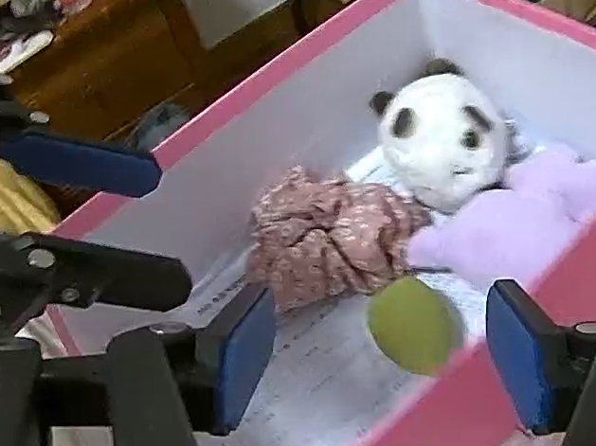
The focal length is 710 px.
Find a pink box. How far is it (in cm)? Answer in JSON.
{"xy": [336, 419], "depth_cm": 34.4}
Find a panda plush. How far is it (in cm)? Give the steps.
Position in the image: (442, 132)
Edge pixels: (408, 85), (478, 192)
Span in pixels = sqrt((478 - 408)^2 + (192 - 85)^2) = 128 px
True span ≈ 7.3 cm
Distance = focal length * true span / span in pixels = 710 * 7.3 / 128 = 40.5 cm
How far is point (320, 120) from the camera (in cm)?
43.7
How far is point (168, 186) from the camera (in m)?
0.375
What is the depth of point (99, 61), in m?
1.144
